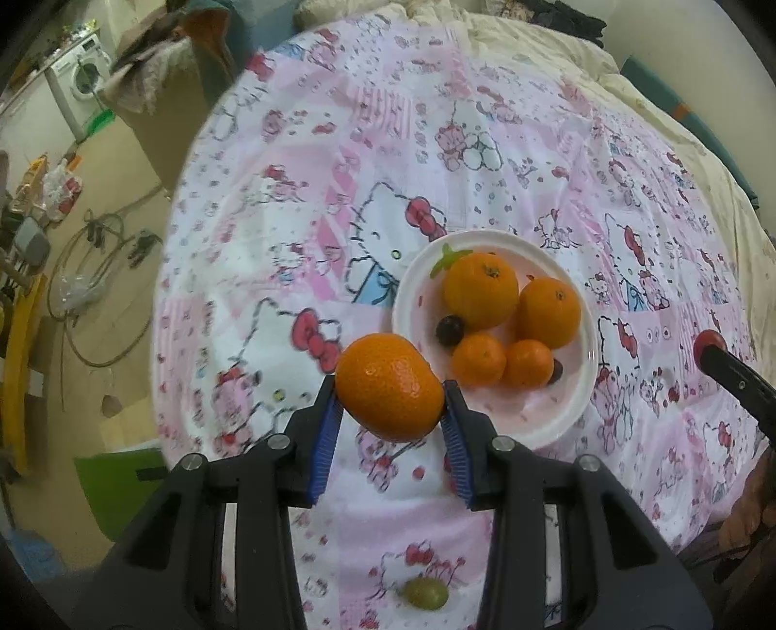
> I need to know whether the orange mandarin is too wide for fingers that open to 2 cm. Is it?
Yep.
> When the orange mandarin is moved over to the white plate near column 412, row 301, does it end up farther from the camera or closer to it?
farther
